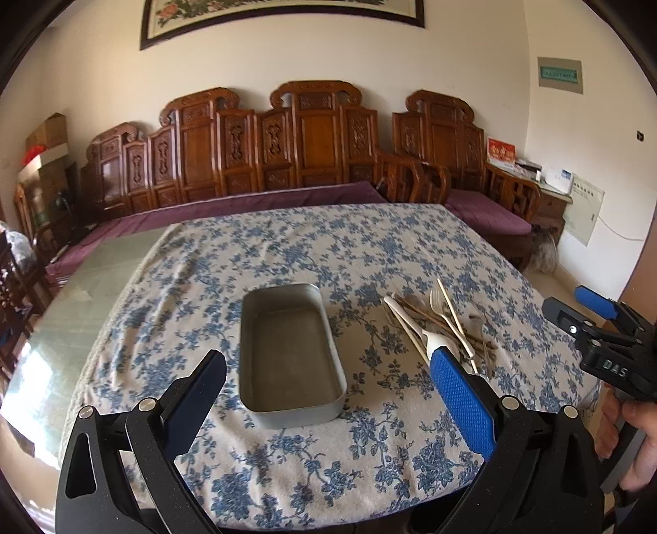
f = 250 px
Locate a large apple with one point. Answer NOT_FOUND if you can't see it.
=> NOT_FOUND
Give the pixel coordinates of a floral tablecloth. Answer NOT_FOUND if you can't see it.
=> (329,254)
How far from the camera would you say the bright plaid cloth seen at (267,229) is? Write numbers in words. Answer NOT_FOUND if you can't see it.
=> NOT_FOUND
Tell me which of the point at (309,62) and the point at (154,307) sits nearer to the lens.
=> the point at (154,307)
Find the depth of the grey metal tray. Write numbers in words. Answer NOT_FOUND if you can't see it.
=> thirty-six centimetres
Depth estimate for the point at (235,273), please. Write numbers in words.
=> fifty-two centimetres
